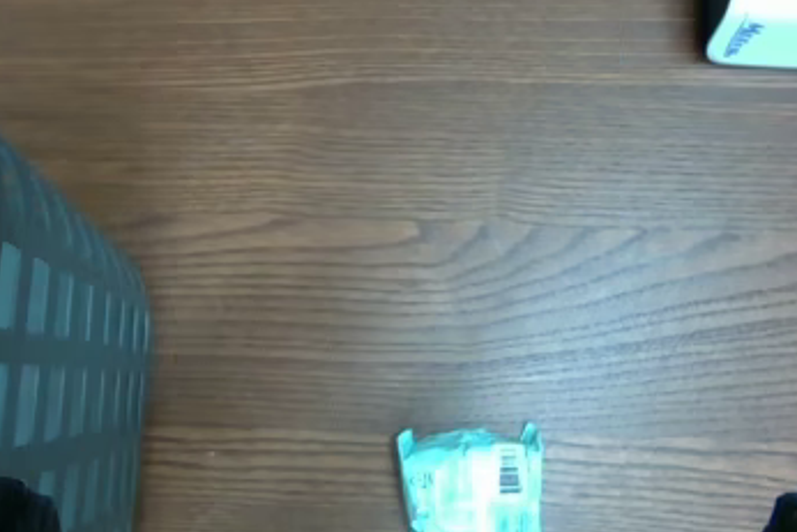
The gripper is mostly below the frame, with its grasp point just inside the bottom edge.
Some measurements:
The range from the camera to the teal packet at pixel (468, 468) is 39 cm.
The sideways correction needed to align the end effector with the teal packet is 4 cm to the right.
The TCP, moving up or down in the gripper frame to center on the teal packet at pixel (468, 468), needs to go 20 cm down.
